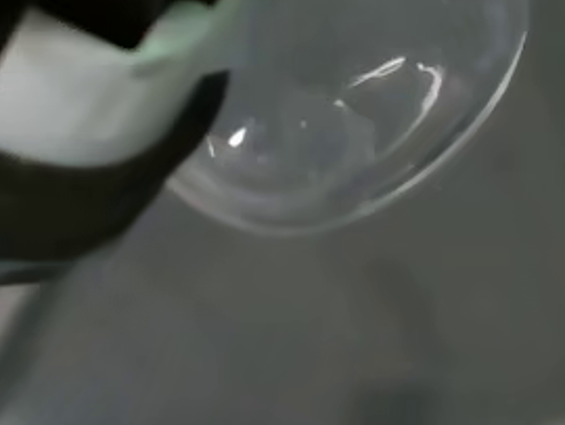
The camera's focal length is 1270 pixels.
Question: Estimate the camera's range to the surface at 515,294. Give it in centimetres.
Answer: Roughly 20.1 centimetres.

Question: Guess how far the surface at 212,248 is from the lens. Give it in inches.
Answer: Roughly 9.4 inches.

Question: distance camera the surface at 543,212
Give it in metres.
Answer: It's 0.210 metres away.

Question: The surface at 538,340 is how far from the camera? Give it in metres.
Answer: 0.192 metres.

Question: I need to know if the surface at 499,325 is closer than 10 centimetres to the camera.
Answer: no

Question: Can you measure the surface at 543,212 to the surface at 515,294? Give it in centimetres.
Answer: approx 1.7 centimetres

